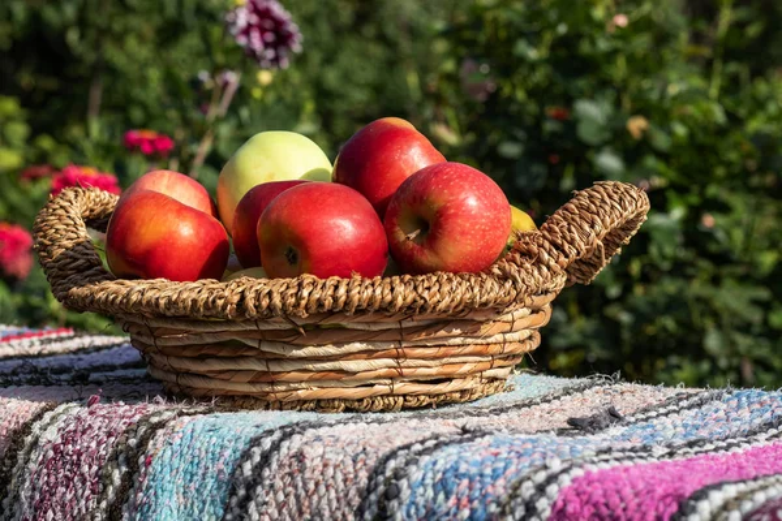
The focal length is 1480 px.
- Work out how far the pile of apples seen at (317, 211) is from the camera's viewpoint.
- It's 81.2 cm away.
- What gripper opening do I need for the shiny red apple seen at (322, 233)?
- Best guess: 7.1 cm.
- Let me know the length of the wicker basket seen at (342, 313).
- It measures roughly 30.4 cm.
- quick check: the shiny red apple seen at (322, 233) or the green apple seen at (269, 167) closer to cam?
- The shiny red apple.
